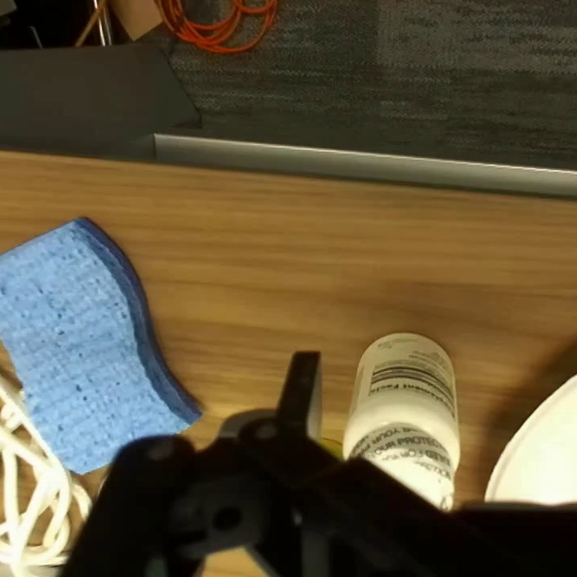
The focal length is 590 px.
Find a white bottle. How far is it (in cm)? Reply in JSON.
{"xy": [408, 385], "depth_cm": 22.6}
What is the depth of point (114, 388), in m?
0.279
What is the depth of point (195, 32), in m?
1.253
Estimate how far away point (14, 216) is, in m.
0.271
